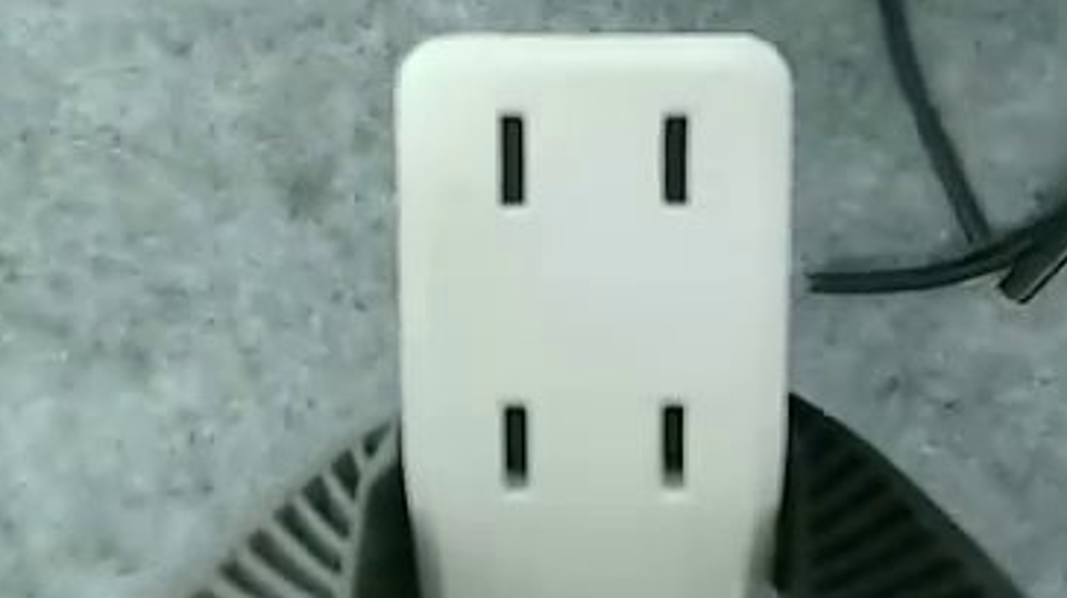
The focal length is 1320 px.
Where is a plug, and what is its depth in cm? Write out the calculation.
Location: (593, 186)
Edge pixels: (403, 375), (784, 375)
Apparent size = 784 - 403 = 381 px
Physical size ≈ 3.2 cm
Depth = focal length × physical size / apparent size = 1320 × 3.2 / 381 = 11.1 cm
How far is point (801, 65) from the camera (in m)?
0.21
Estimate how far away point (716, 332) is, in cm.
10.9
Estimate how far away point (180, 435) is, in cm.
21.4
